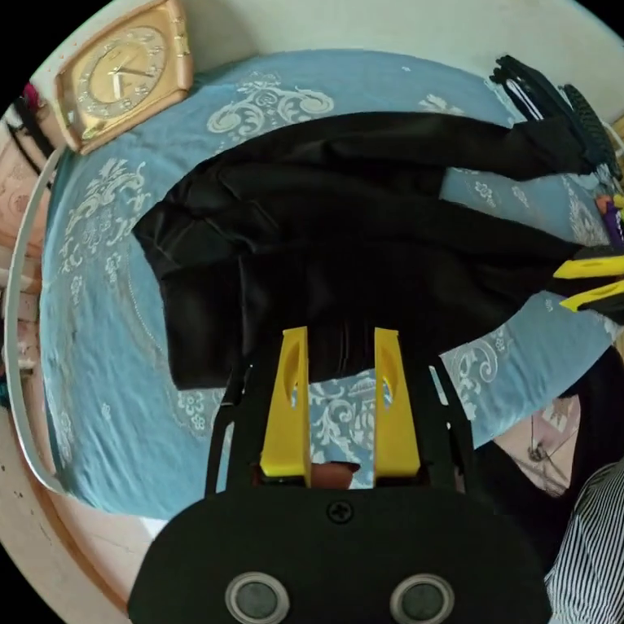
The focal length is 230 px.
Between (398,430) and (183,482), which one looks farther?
(183,482)

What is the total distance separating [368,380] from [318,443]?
4.17 inches

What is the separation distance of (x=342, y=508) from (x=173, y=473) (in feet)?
1.16

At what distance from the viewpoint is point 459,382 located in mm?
266

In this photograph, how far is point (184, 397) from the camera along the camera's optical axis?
27.5 cm

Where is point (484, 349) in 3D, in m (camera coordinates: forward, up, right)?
(0.271, -0.050, 0.252)

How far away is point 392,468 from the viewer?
54 millimetres

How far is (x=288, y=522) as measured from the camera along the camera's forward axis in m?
0.04

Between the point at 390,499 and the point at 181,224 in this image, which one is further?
the point at 181,224

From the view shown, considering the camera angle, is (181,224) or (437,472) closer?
(437,472)

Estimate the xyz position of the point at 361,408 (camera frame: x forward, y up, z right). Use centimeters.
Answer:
(26.9, -12.3, 6.2)

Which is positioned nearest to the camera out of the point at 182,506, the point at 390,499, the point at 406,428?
the point at 390,499

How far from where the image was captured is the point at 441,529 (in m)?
0.03

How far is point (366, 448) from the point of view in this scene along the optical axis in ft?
0.84

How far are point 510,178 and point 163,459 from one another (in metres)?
0.85

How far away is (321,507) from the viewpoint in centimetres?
4.2

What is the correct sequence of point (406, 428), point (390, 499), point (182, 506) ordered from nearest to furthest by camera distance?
point (390, 499) < point (406, 428) < point (182, 506)

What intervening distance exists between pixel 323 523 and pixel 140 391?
0.36m

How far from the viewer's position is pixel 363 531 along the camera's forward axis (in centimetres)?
3.6

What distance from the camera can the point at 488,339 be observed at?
27.4 cm

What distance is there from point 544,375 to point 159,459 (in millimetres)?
657

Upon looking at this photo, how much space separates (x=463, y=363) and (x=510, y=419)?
0.14 meters

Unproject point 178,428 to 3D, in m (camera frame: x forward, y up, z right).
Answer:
(0.265, -0.155, -0.192)
